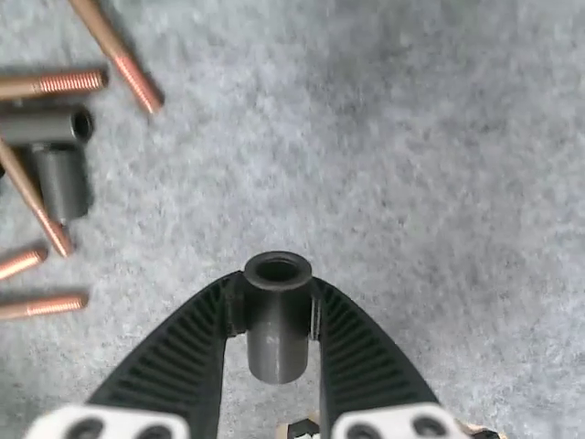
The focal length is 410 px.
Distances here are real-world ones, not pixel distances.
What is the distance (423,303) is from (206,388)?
160mm

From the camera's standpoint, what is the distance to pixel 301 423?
0.250 metres

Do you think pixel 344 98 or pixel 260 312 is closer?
pixel 260 312

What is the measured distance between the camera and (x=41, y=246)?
8.64 inches

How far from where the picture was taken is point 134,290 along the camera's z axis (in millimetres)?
226

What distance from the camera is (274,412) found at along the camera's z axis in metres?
0.248

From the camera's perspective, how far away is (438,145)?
0.634 ft

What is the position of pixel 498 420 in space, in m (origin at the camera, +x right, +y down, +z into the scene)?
(0.116, 0.117, 0.242)

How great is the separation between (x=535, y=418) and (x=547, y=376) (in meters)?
0.030

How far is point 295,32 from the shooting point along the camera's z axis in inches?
7.07

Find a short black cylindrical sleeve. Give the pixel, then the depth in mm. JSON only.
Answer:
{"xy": [276, 315], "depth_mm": 116}

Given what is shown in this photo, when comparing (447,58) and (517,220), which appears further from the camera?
(517,220)

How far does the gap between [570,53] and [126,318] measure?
255 millimetres

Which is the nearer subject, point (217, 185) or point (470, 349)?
point (217, 185)

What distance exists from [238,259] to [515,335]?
0.509 ft

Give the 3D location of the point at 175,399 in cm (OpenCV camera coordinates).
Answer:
(-2.4, 3.5, 8.1)

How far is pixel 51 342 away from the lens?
0.239 metres

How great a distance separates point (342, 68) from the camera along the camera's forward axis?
0.184 m
